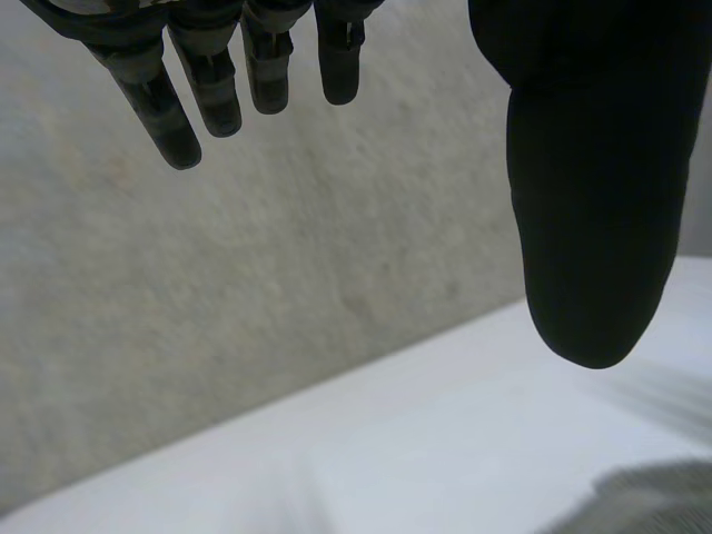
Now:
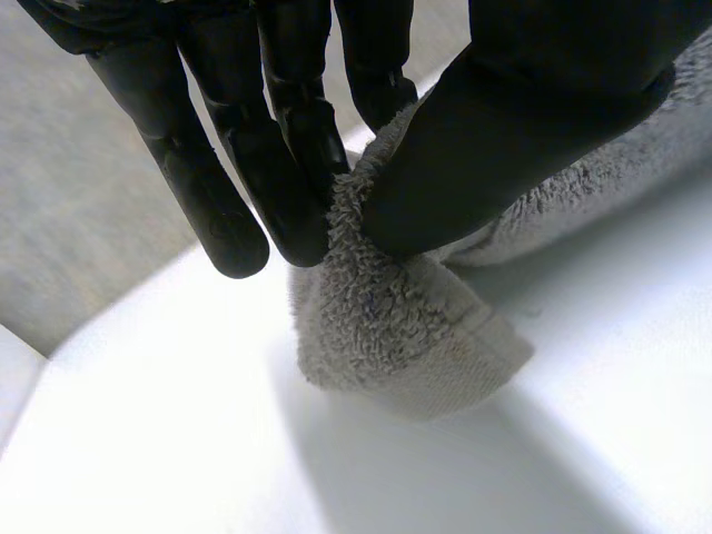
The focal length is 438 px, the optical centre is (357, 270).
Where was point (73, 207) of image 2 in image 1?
[71, 400]
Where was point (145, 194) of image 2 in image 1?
[132, 400]
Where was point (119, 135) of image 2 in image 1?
[131, 353]
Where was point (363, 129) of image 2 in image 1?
[326, 384]
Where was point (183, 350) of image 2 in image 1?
out of view
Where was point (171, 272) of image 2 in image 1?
[127, 473]
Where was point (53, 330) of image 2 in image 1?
[0, 503]
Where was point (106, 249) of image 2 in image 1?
[81, 438]
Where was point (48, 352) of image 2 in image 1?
out of view
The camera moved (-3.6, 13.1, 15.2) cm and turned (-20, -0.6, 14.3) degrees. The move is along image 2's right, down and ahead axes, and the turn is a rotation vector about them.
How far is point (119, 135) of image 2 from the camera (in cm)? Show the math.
In image 1: (131, 353)
Lens distortion: small
Corrected for the turn = (131, 353) rotated by (20, 0.6, -14.3) degrees = (150, 252)
Shift in y = 252 - 135 = 117 px
Pixels from centre = 252 - 270 = -18 px
Depth = (focal length * move down - pixels from centre * move ahead) / shift = (438 * 13.1 - (-18) * 15.2) / 117 = (5737.8 - (-273.6)) / 117 = 6011.4 / 117 = 51.4 cm
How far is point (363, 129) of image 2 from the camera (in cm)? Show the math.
In image 1: (326, 384)
Lens distortion: small
Corrected for the turn = (326, 384) rotated by (20, 0.6, -14.3) degrees = (341, 233)
Shift in y = 233 - 129 = 104 px
Pixels from centre = 233 - 270 = -37 px
Depth = (focal length * move down - pixels from centre * move ahead) / shift = (438 * 13.1 - (-37) * 15.2) / 104 = (5737.8 - (-562.4)) / 104 = 6300.2 / 104 = 60.6 cm
